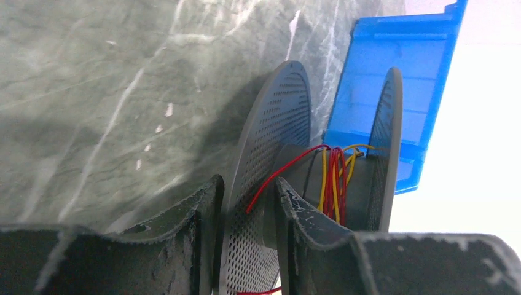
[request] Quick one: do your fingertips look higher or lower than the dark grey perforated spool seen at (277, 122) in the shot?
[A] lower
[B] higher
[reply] A
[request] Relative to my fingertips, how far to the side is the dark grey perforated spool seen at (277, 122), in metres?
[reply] 0.017 metres right
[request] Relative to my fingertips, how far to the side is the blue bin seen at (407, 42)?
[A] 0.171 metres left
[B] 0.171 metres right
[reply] B
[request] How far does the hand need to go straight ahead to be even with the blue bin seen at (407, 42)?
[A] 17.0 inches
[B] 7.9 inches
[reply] B
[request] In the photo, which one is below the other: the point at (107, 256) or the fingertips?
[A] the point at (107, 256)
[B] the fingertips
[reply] A
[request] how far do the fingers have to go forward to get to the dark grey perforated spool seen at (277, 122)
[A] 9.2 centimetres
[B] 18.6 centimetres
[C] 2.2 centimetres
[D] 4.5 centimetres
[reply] D
